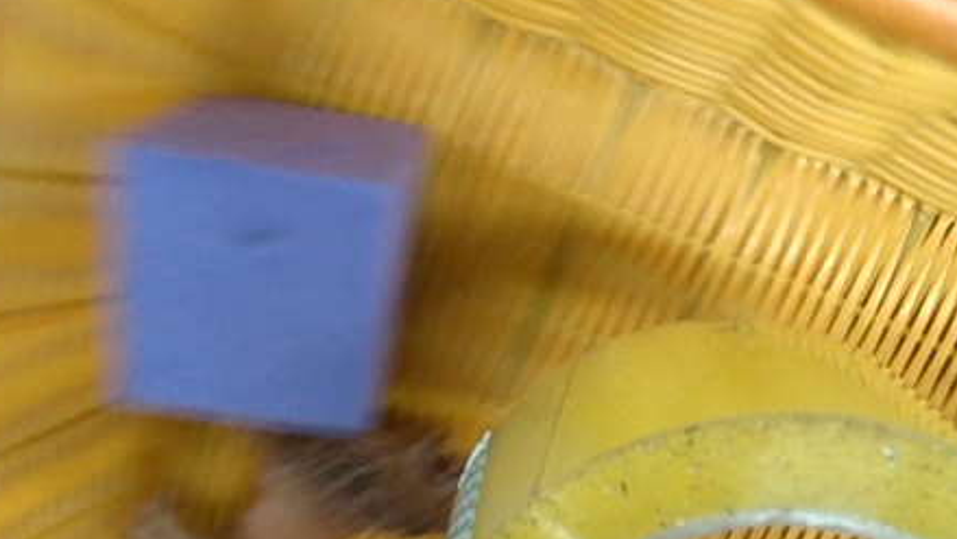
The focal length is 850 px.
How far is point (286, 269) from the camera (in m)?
0.184
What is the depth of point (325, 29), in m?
0.227
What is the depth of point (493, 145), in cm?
23.5
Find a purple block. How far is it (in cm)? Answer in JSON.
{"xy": [262, 214], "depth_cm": 17.9}
